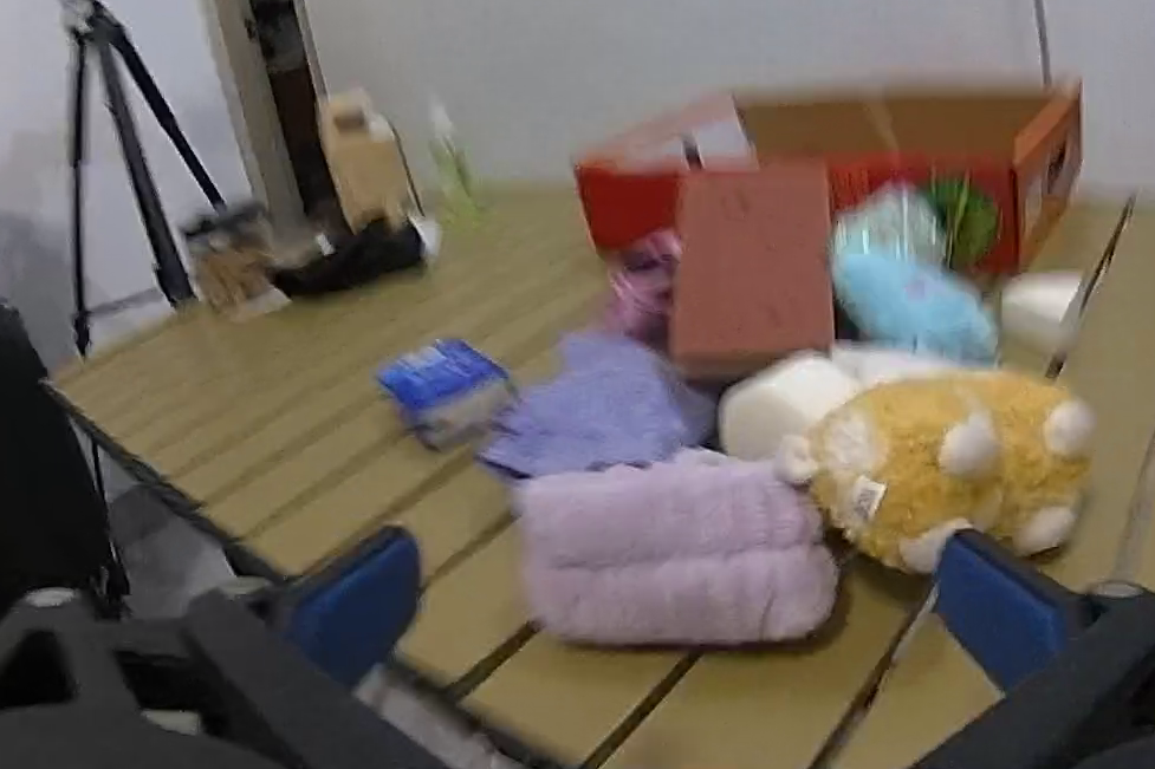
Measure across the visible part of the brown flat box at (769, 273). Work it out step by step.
Real size: about 7.0 cm
Edge pixels: (674, 277), (829, 271)
Apparent size = sqrt((829 - 674)^2 + (277 - 271)^2) = 155 px
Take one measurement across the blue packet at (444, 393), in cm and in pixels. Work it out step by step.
Real size: about 5.6 cm
Edge pixels: (402, 420), (494, 363)
Apparent size = sqrt((494 - 402)^2 + (420 - 363)^2) = 108 px
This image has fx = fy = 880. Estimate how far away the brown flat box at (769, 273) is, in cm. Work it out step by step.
Depth = focal length * real size / apparent size = 880 * 7.0 / 155 = 39.7 cm
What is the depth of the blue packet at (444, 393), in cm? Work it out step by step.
Depth = focal length * real size / apparent size = 880 * 5.6 / 108 = 45.6 cm
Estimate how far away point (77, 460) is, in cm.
98.4
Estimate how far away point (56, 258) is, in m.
1.216
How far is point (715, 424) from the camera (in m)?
0.375
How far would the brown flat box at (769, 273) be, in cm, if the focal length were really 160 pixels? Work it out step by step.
Depth = focal length * real size / apparent size = 160 * 7.0 / 155 = 7.2 cm
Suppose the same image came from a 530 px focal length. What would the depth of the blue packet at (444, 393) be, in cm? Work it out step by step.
Depth = focal length * real size / apparent size = 530 * 5.6 / 108 = 27.5 cm
